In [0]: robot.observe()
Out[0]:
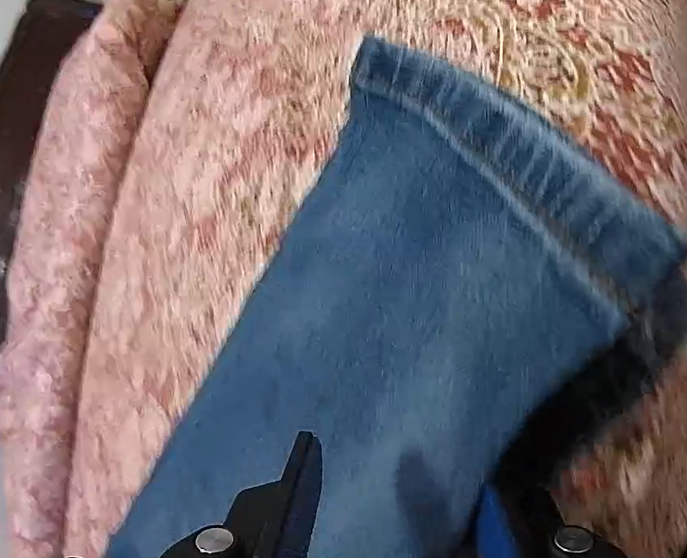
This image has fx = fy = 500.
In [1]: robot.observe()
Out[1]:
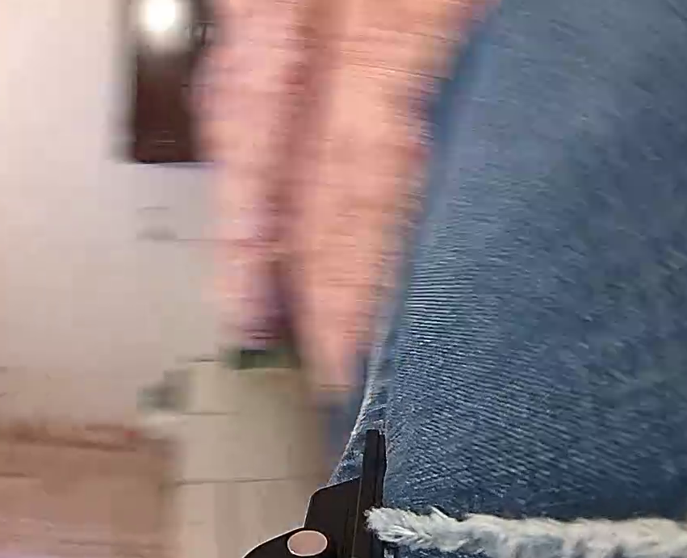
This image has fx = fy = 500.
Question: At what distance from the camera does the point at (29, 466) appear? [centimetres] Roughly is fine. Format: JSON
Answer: {"value_cm": 201}

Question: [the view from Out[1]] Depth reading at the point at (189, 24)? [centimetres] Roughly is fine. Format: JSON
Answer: {"value_cm": 156}

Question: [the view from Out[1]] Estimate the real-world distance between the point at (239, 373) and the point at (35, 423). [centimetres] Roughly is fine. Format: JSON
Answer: {"value_cm": 130}

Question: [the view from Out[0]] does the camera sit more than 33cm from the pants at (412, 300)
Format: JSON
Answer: {"value": false}

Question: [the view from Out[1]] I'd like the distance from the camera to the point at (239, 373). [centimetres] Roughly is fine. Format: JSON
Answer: {"value_cm": 215}

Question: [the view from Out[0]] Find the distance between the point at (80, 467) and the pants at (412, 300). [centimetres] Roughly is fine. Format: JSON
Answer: {"value_cm": 80}

